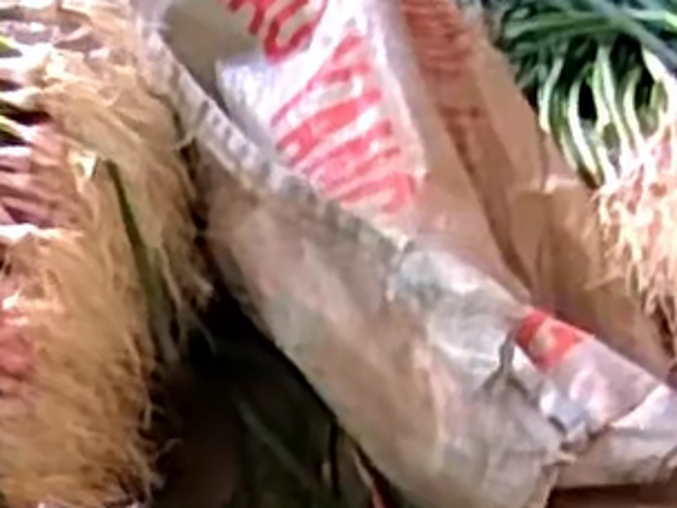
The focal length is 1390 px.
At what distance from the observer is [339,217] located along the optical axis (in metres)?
0.696

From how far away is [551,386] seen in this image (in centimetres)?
62.7

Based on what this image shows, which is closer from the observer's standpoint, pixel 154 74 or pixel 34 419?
pixel 34 419

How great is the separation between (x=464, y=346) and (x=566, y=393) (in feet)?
0.170

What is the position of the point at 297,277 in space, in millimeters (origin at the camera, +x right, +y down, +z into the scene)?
(-21, 12, 703)

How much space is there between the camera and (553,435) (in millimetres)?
625

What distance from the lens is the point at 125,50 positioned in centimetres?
79.5

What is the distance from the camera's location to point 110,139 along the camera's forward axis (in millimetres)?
717

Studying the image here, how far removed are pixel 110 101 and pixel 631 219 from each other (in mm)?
279

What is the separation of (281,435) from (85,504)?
7.12 inches

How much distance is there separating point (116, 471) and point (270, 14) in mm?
290

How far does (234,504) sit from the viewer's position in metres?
0.801

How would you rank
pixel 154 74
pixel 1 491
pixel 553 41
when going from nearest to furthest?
1. pixel 1 491
2. pixel 154 74
3. pixel 553 41

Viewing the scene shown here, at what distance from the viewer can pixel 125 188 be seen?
0.714 metres

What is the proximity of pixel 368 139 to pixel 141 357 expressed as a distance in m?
0.167

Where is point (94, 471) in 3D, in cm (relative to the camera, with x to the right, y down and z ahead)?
(-12.1, 10.7, 69.0)

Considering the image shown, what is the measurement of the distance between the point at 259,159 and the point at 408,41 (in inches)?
5.04

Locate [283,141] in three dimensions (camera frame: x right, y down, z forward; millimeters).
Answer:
(-31, -64, 792)

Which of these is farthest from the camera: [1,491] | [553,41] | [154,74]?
[553,41]

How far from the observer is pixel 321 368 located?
2.311 ft

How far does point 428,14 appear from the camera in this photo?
0.802 metres
